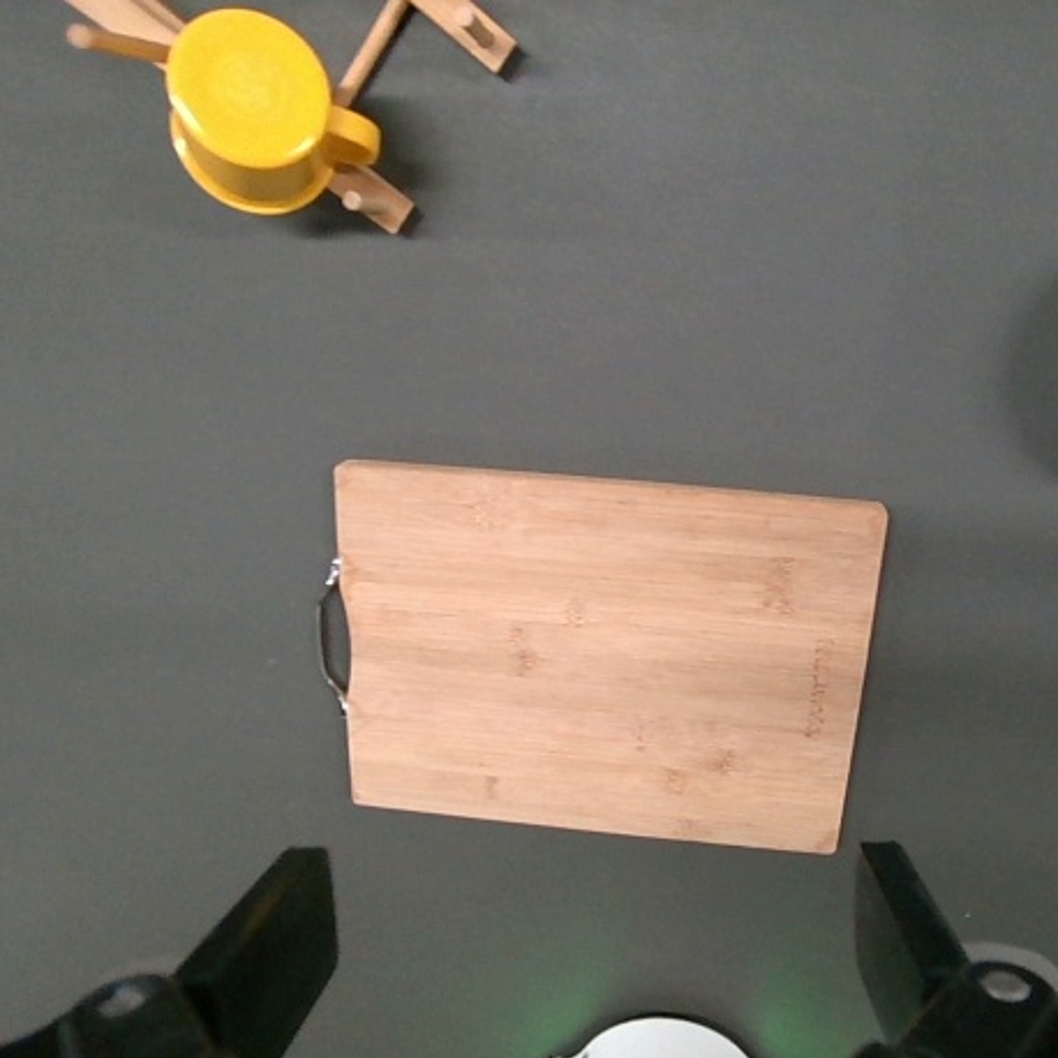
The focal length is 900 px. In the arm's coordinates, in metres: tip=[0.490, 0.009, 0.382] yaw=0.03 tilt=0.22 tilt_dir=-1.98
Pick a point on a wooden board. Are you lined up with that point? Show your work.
Wooden board: at (587, 652)
Going straight down, the gripper lands at: (695, 484)
Error right in the image ≈ -0.068 m
Error up in the image ≈ -0.105 m
Image right, in the arm's axes = (cos(yaw), sin(yaw)) = (cos(0.03), sin(0.03)) = (1.000, 0.030)
Image up, in the arm's axes = (-sin(yaw), cos(yaw)) = (-0.030, 1.000)
Move = error right × image right + error up × image up = -0.068 × (1.000, 0.030) + (-0.105) × (-0.030, 1.000) = (-0.065, -0.107) m
Goal = tip + move = (0.490, 0.009) + (-0.065, -0.107) = (0.425, -0.098) m
Distance to move = √((-0.065)² + (-0.107)²) = 0.125 m
Lined up (within 0.02 m)? 0.125 ≥ 0.02, so no
